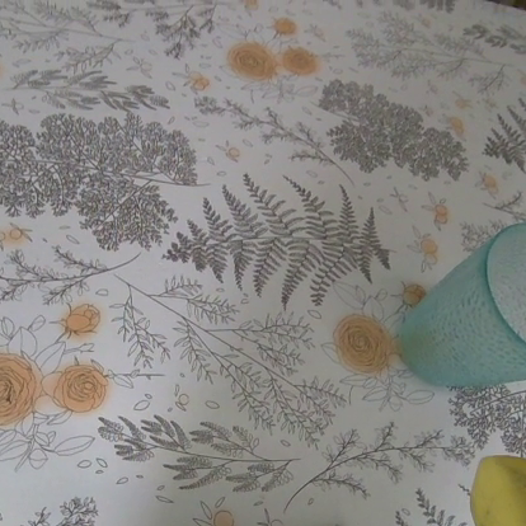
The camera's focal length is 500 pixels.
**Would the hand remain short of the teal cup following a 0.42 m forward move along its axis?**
No.

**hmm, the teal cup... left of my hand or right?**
Right.

